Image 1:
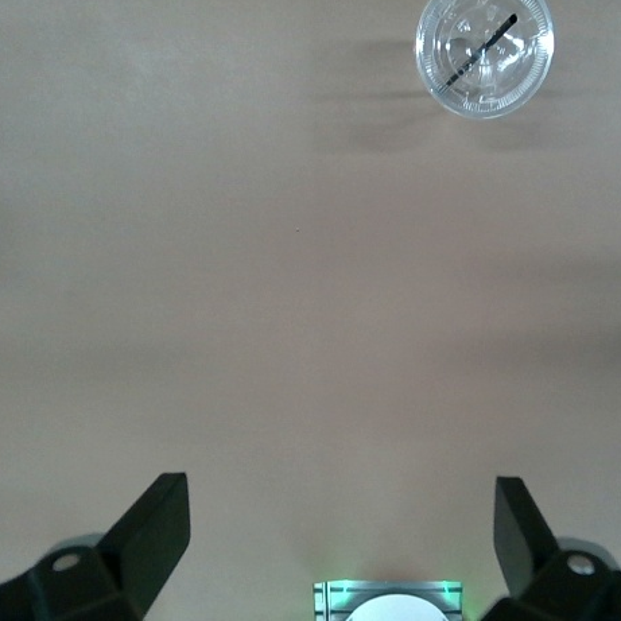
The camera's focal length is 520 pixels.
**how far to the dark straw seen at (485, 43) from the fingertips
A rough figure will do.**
Looks like 0.37 m.

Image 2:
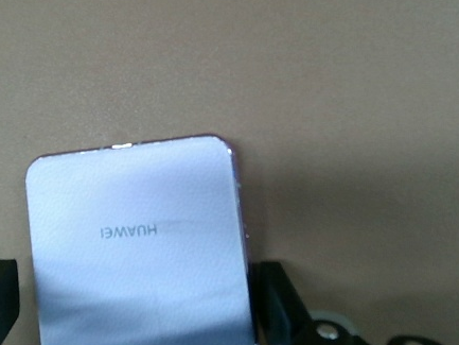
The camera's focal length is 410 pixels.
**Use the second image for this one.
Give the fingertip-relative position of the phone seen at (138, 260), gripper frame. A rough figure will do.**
The fingertips need to go 0.00 m to the left, 0.02 m up and 0.02 m back.

